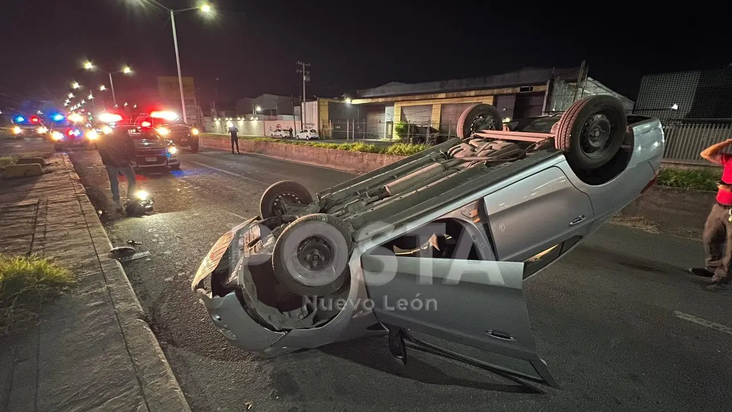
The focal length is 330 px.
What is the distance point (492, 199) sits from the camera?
2436 millimetres

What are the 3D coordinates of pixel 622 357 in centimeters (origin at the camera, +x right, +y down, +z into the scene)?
(198, 117, 254)

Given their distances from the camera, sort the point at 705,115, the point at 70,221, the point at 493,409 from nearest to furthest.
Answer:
the point at 493,409 → the point at 70,221 → the point at 705,115

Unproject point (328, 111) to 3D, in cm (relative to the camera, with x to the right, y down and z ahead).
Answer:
(-402, -1015, 3531)

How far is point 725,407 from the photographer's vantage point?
2090 mm

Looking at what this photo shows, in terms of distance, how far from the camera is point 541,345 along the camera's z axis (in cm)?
268

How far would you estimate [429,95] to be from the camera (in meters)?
26.0

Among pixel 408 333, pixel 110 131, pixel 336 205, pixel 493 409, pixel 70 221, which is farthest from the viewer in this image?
pixel 110 131

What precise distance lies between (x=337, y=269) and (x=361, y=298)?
0.85 feet

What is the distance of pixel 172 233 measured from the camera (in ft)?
17.8

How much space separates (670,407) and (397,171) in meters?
2.84

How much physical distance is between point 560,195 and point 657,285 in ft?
7.00

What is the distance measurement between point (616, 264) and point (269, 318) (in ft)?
14.0

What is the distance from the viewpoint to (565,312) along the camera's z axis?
3.14 meters

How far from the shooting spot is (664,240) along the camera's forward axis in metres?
5.07

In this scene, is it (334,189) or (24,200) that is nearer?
(334,189)

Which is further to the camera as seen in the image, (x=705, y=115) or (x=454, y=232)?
(x=705, y=115)

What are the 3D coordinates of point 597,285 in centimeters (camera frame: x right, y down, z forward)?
(256, 88, 365)

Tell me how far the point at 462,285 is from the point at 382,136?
99.5 ft

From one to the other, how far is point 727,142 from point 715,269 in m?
1.50

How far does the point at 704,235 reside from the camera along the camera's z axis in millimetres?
4000

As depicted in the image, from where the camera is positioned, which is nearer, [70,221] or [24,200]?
[70,221]

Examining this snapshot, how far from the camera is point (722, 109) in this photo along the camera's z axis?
14.6 m
